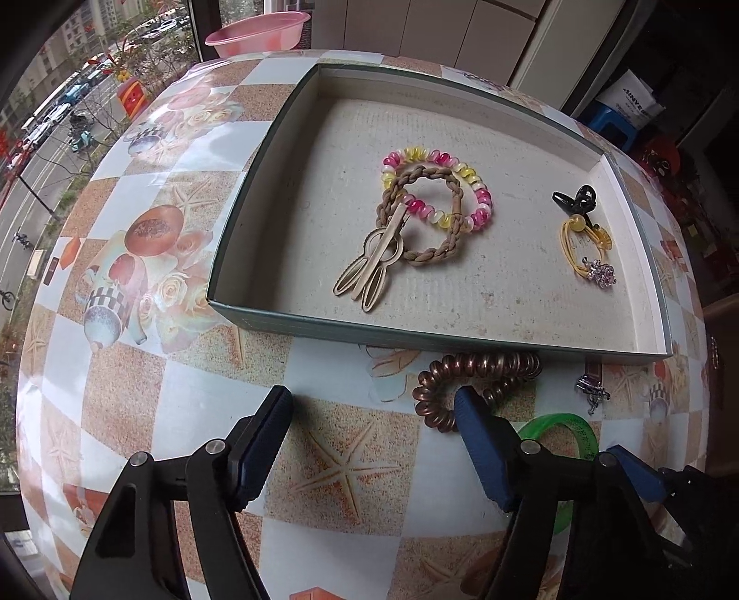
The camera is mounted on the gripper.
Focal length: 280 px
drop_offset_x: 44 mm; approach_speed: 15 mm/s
Q1. Okay, the charm seen at (582, 249) versus the beige clip seen at (364, 276): which one's closer to the camera? Tell me briefly.
A1. The beige clip, by the look of it.

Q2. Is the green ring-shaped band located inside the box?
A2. No, it is not.

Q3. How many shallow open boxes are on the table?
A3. One box

Q4. From where this photo was taken, how far away is pixel (400, 193)? Tell me briefly.
A4. 0.151 m or so.

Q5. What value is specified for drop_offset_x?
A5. The value specified for drop_offset_x is 44 mm.

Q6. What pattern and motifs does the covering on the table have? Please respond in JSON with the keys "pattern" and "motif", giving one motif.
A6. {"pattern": "checkered", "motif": "starfish"}

